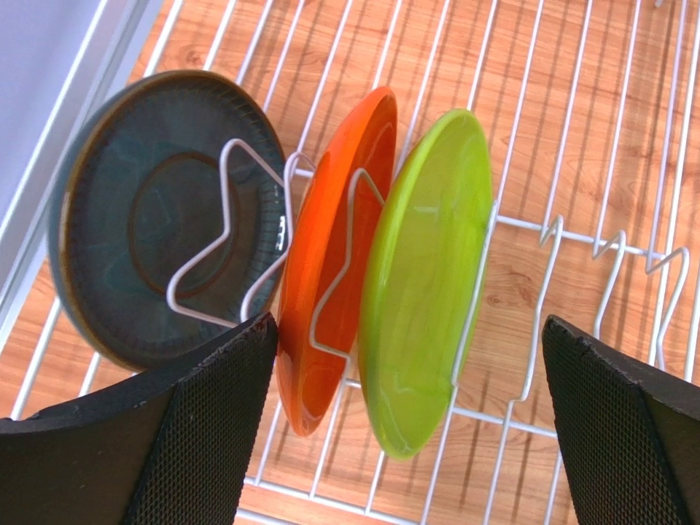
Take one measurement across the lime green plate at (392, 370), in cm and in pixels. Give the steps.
Real size ≈ 12.7 cm
Edge pixels: (383, 448), (457, 109)
Size in the image = √((457 - 383)² + (448 - 109)²) = 347 px
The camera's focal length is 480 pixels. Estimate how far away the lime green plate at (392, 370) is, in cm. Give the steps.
Distance from the camera = focal length · real size / size in the image = 480 · 12.7 / 347 = 17.6 cm
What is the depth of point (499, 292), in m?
0.290
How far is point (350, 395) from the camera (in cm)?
27.6
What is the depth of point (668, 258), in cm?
29.2
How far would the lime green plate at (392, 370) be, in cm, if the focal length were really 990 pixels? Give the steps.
Distance from the camera = focal length · real size / size in the image = 990 · 12.7 / 347 = 36.2 cm
